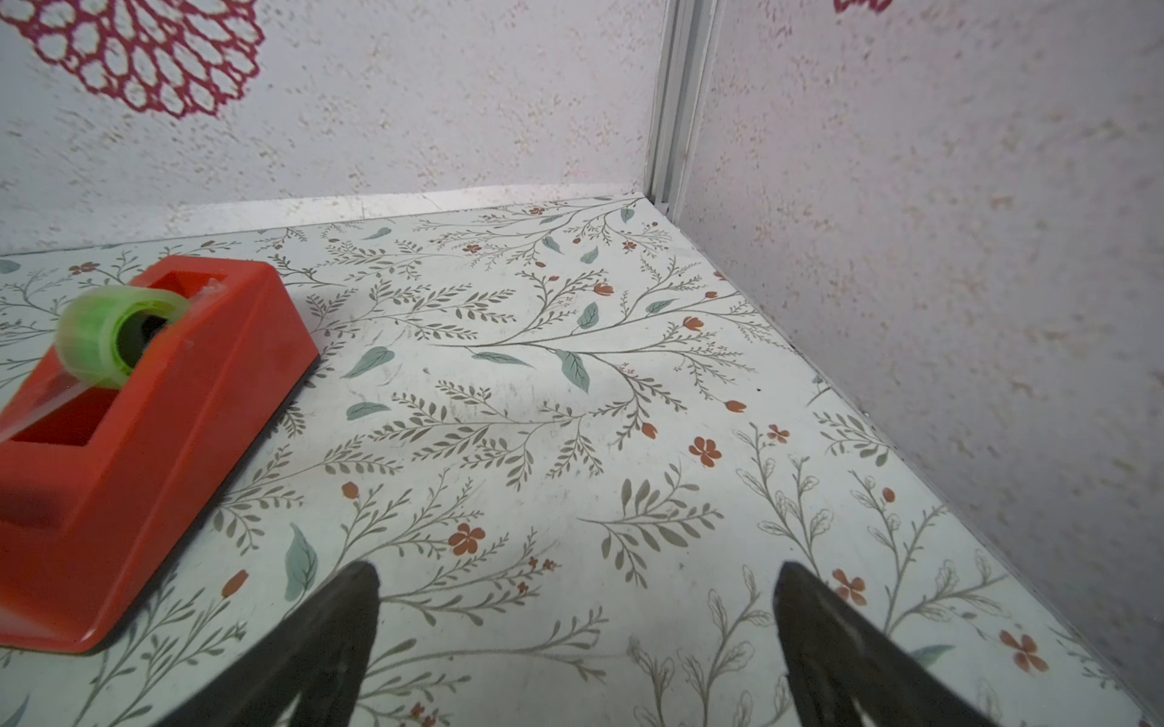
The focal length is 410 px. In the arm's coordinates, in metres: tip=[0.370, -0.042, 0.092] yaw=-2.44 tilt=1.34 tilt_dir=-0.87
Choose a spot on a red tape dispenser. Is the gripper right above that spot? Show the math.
Red tape dispenser: at (125, 428)
Spot straight below the gripper: (576, 694)
Error right in the image: about -0.172 m
Error up in the image: about 0.059 m
Image right, in the arm's axes = (cos(yaw), sin(yaw)) = (cos(-2.44), sin(-2.44)) = (-0.764, -0.645)
Image up, in the arm's axes = (-sin(yaw), cos(yaw)) = (0.645, -0.764)
Move = error right * image right + error up * image up = -0.172 * (-0.764, -0.645) + 0.059 * (0.645, -0.764) = (0.169, 0.066) m
New position = tip + move = (0.370, -0.042) + (0.169, 0.066) = (0.539, 0.024) m
Distance to move = sqrt(0.169^2 + 0.066^2) = 0.181 m
Lined up (within 0.02 m)? 0.181 >= 0.02, so no
